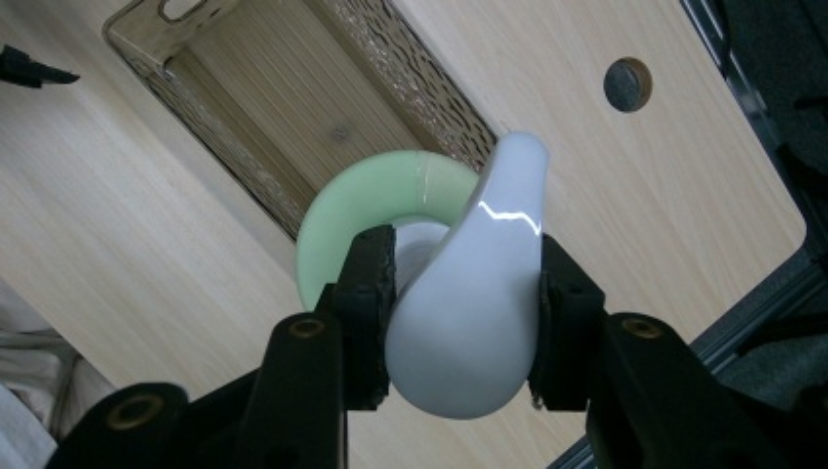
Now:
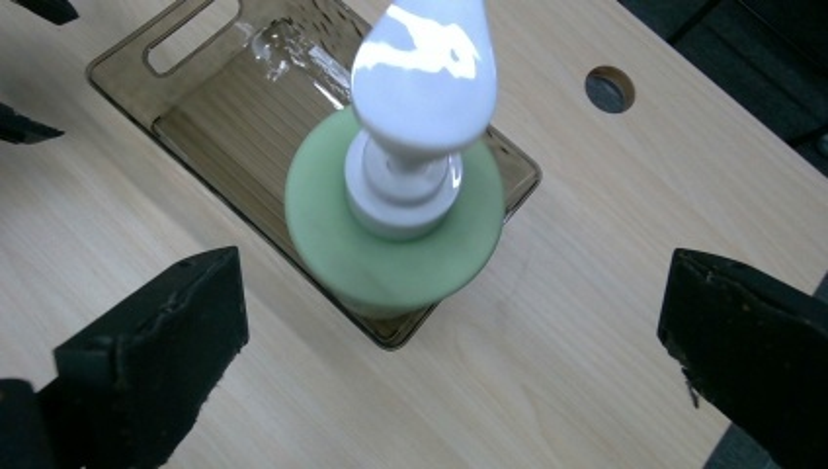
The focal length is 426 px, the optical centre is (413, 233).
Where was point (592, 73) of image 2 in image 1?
[617, 62]
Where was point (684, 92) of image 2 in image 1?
[698, 97]
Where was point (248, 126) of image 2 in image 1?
[262, 77]
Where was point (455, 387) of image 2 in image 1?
hidden
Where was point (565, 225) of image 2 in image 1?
[548, 218]
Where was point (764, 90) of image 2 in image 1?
[803, 37]
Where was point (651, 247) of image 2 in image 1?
[618, 246]
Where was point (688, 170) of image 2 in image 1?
[674, 179]
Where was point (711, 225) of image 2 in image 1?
[677, 234]
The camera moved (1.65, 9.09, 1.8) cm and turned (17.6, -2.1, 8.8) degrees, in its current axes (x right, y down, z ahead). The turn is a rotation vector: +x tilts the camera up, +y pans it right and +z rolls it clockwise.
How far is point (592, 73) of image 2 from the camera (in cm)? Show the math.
Same point in image 1: (617, 62)
Lens distortion: small
Without the rotation = (617, 62) rotated by (-17.6, 2.1, -8.8) degrees = (602, 171)
Parallax in y = 171 − 73 = 98 px
Pixels from centre = 171 − 233 = -62 px
Depth = (focal length × move down − pixels from centre × move ahead) / parallax = (426 × 9.09 − (-62) × 1.8) / 98 = (3872.34 − (-111.6)) / 98 = 3983.94 / 98 = 40.7 cm
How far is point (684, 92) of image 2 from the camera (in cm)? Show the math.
Same point in image 1: (698, 97)
Lens distortion: small
Without the rotation = (698, 97) rotated by (-17.6, 2.1, -8.8) degrees = (689, 189)
Parallax in y = 189 − 92 = 97 px
Pixels from centre = 189 − 233 = -44 px
Depth = (focal length × move down − pixels from centre × move ahead) / parallax = (426 × 9.09 − (-44) × 1.8) / 97 = (3872.34 − (-79.2)) / 97 = 3951.54 / 97 = 40.7 cm
